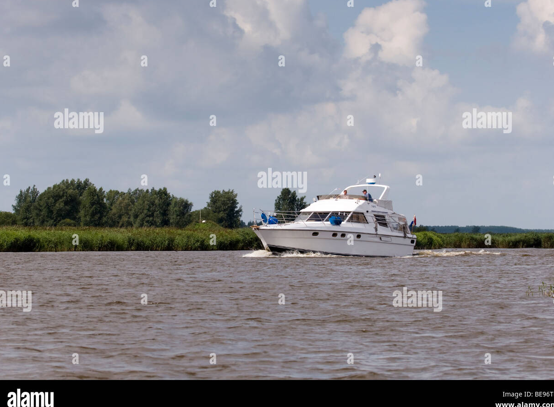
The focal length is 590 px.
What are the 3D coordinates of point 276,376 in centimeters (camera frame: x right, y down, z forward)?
(-1, 245, 841)

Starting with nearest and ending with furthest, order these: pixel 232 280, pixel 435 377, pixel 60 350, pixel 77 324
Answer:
pixel 435 377
pixel 60 350
pixel 77 324
pixel 232 280

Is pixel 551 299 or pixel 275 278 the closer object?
pixel 551 299

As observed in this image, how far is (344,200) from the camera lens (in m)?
37.6

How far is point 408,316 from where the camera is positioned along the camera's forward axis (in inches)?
550

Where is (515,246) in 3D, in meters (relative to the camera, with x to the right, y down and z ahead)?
(25.03, 4.53, 62.07)

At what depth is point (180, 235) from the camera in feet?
152

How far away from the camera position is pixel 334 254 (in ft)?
116

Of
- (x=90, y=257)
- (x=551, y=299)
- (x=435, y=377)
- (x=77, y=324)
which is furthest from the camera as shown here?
(x=90, y=257)

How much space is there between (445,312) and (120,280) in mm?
12514

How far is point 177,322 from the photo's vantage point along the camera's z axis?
13.0 metres

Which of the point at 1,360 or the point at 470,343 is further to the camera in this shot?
the point at 470,343

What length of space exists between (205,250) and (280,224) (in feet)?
40.7

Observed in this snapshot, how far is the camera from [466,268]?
31171mm

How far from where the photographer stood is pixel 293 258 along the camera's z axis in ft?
113

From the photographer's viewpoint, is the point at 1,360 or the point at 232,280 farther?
the point at 232,280

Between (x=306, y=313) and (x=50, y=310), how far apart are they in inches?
246

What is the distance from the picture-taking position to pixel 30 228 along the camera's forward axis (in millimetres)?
43888

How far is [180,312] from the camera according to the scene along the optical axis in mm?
14482

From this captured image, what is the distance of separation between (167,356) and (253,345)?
163cm

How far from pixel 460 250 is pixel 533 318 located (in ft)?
139

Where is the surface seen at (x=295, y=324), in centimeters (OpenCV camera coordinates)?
(41, 262, 1279)

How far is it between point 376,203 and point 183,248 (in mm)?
15509
